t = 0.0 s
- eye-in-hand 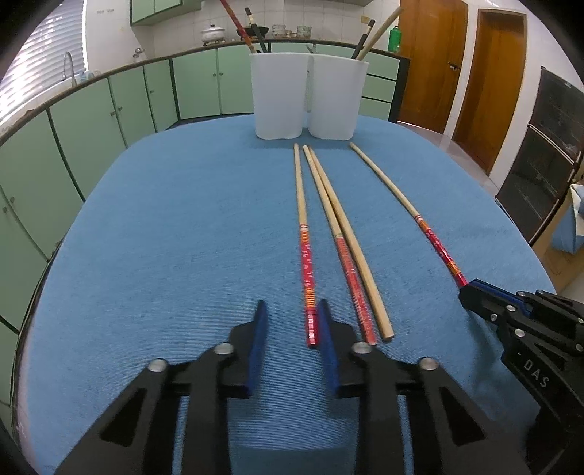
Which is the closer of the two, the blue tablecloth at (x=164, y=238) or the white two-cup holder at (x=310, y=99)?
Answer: The blue tablecloth
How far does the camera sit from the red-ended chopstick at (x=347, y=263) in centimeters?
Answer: Approximately 15 centimeters
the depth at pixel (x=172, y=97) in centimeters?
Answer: Approximately 153 centimeters
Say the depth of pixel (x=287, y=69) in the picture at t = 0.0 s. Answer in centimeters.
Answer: Approximately 20 centimeters
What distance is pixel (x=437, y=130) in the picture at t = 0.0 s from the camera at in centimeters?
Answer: Approximately 209 centimeters
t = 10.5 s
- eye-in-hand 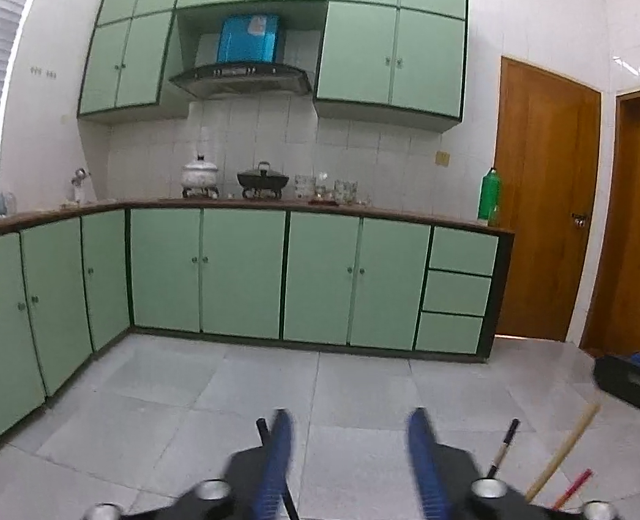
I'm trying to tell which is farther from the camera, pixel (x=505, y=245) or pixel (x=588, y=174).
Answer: Pixel (x=588, y=174)
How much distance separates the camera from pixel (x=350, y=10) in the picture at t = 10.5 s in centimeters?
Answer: Approximately 174 centimeters
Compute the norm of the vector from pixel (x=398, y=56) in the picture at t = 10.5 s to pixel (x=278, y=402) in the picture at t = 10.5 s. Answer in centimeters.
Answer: Approximately 182 centimeters
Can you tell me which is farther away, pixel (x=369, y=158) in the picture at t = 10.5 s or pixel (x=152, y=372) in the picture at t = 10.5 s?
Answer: Pixel (x=369, y=158) in the picture at t = 10.5 s
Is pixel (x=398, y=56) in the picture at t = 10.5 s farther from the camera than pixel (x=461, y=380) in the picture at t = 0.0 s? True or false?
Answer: True
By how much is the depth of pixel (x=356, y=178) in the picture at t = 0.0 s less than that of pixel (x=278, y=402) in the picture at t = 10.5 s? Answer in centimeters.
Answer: 126 centimeters
